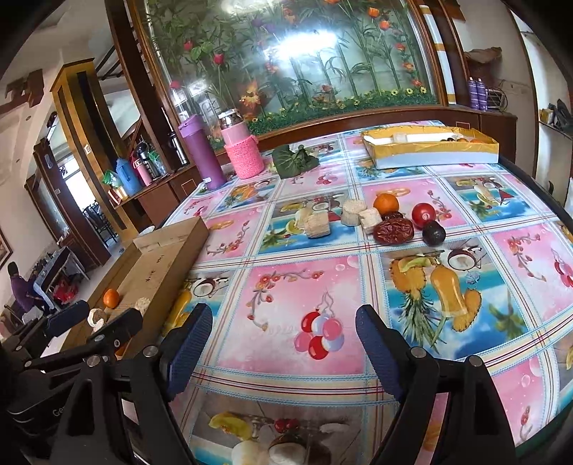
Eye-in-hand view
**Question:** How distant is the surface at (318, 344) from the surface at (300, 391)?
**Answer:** Approximately 4.1 cm.

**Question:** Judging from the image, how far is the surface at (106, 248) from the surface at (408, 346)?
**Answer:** Approximately 419.9 cm.

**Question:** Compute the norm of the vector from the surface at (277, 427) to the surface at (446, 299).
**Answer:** Approximately 16.3 cm.

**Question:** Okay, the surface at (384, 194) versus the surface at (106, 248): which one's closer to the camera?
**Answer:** The surface at (384, 194).

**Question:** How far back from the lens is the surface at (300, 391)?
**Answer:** Approximately 13.1 cm.

